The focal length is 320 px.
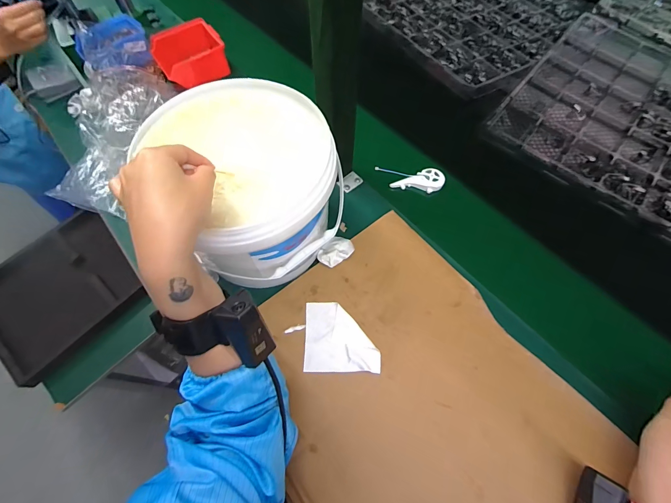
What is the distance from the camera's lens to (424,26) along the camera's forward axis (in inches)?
30.44

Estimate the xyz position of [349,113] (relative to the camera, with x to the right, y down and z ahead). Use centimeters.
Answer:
(1.9, -19.6, 44.8)

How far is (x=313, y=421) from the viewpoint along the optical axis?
0.396 m

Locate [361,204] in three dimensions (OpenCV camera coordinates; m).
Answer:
(0.045, -0.080, 0.540)

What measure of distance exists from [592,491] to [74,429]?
146.1 cm

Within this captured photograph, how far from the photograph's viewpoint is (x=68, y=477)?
3.531ft

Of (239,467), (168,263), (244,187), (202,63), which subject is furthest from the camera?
(202,63)

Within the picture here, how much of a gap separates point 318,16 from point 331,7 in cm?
2.2

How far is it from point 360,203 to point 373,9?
1.972 ft

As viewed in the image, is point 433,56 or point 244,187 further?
point 433,56

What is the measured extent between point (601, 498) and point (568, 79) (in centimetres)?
73.5

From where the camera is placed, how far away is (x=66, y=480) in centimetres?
107.0

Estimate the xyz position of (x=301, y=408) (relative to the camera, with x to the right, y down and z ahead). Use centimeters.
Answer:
(-4.3, 19.9, 40.2)

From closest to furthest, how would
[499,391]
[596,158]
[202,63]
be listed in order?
[499,391] → [596,158] → [202,63]

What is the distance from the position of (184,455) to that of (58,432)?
1236mm

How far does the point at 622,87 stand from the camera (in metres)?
0.664

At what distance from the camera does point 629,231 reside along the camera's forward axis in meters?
0.523

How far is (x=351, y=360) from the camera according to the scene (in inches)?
16.67

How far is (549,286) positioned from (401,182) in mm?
292

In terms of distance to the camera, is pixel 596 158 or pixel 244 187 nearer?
pixel 244 187

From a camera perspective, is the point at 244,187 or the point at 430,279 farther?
the point at 430,279

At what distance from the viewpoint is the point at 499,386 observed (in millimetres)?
408

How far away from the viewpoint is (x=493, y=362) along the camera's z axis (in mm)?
419
